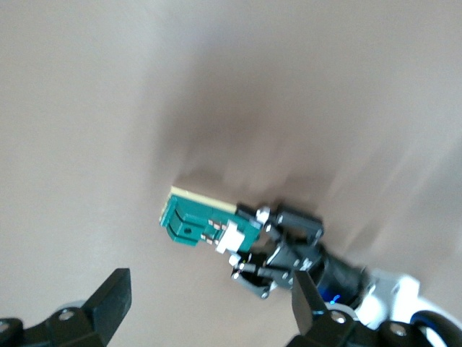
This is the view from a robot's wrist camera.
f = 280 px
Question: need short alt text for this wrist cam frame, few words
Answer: Robotic mechanism against a plain pale surface

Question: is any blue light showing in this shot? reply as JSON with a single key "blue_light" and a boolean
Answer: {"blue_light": true}

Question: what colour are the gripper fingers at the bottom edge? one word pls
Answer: Black

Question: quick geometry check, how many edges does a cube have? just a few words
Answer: 12 edges

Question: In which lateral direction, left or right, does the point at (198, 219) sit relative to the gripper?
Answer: left

